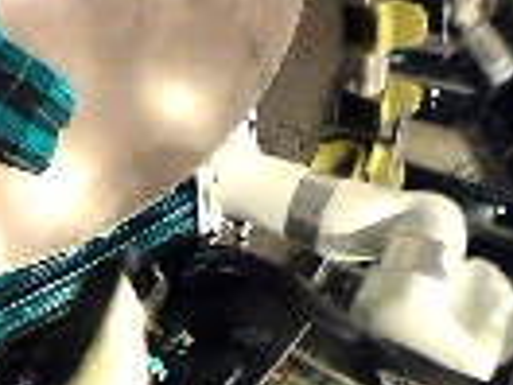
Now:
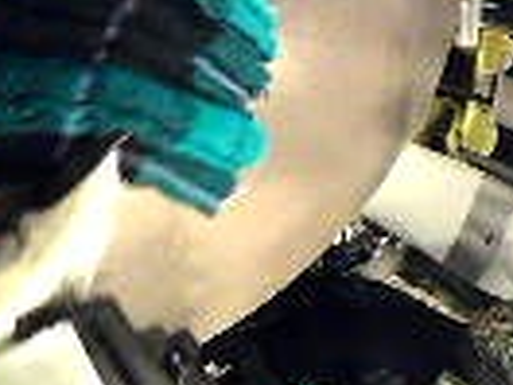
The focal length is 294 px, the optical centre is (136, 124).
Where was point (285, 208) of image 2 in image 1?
[106, 143]
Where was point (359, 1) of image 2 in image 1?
[147, 45]
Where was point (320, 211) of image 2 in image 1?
[135, 155]
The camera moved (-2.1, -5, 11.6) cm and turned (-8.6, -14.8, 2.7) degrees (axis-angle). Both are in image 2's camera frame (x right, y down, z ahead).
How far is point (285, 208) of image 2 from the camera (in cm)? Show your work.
In image 1: (106, 143)
Lens distortion: too large to triangulate
Depth ~ 10.0 cm
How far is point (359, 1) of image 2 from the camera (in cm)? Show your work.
In image 1: (147, 45)
Lens distortion: too large to triangulate
Depth ~ 8.5 cm
